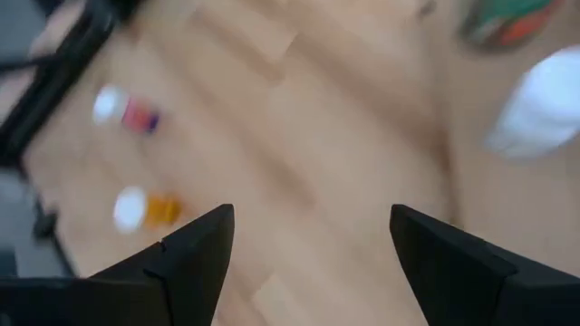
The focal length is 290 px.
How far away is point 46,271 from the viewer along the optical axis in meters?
0.462

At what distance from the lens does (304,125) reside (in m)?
0.348

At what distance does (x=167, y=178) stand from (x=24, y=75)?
45.1cm

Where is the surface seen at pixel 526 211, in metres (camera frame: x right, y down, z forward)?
(0.182, 0.034, 0.220)

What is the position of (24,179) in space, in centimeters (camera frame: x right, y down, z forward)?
(-47.3, 2.4, 52.1)

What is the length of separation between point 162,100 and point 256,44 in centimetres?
16.6

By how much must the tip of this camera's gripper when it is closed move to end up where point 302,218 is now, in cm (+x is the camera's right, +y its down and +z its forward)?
(0.6, 4.0, 22.0)

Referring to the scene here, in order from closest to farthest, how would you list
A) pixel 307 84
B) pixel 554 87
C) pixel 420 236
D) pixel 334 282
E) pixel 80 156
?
pixel 420 236, pixel 554 87, pixel 334 282, pixel 307 84, pixel 80 156

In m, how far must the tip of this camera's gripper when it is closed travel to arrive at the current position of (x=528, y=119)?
0.157

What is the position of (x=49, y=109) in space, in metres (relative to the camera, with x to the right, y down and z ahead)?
(-0.433, -0.104, 0.528)

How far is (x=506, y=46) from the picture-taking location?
0.238 m

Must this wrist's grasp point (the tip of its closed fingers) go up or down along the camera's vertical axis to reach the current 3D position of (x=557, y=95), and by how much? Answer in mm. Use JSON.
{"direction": "up", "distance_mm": 57}

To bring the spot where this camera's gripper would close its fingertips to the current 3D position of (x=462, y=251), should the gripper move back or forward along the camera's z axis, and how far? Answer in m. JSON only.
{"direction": "back", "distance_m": 0.040}

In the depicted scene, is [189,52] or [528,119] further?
[189,52]

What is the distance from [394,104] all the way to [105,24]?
1.630 ft

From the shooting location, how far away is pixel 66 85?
52.2 cm

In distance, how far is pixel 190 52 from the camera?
1.431ft

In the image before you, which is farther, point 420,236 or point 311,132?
point 311,132

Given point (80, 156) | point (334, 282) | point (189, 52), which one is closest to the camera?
point (334, 282)

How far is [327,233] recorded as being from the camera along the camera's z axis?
31.6cm

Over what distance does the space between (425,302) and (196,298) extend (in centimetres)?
6.5

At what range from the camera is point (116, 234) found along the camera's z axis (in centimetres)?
42.5

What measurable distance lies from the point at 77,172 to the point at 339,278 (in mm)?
450

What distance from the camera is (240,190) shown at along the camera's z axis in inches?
14.32

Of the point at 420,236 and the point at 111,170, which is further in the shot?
the point at 111,170

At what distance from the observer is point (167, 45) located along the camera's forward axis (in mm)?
457

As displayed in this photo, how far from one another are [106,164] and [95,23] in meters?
0.252
